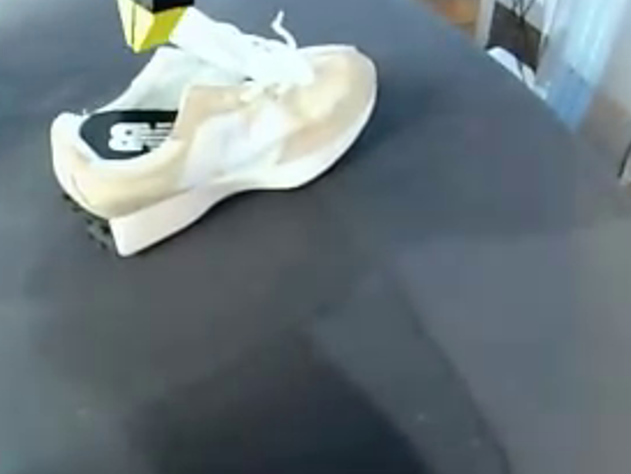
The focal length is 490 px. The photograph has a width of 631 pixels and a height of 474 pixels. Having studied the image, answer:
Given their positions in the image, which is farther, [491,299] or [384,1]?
[384,1]

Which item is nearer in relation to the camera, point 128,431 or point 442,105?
point 128,431

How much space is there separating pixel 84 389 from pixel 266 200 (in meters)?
0.214

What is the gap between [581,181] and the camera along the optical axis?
43.3 cm

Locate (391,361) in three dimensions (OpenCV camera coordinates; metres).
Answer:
(0.056, 0.086, 0.339)

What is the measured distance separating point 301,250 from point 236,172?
0.263 feet

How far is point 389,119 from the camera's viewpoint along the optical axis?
1.526 feet

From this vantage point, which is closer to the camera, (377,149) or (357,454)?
(357,454)

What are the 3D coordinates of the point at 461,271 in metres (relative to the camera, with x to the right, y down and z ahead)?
(0.116, 0.023, 0.378)

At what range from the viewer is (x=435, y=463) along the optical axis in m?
0.301

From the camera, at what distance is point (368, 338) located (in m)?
0.348

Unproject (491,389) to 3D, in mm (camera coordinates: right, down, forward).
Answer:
(131, 102, 328)

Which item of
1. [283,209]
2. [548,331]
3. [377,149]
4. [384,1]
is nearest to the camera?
[548,331]

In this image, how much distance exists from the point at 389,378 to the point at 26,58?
61.4 centimetres

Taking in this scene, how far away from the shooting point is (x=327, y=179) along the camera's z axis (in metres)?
0.425

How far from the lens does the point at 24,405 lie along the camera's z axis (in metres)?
0.316

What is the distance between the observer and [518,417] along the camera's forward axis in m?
0.318

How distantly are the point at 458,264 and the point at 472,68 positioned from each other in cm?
25.9

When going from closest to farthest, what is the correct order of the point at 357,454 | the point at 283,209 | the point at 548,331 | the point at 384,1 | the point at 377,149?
1. the point at 357,454
2. the point at 548,331
3. the point at 283,209
4. the point at 377,149
5. the point at 384,1

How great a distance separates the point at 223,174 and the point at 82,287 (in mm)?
150

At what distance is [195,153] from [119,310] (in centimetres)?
13.8

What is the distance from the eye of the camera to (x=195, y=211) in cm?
39.2

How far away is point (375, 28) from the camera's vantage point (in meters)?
0.549
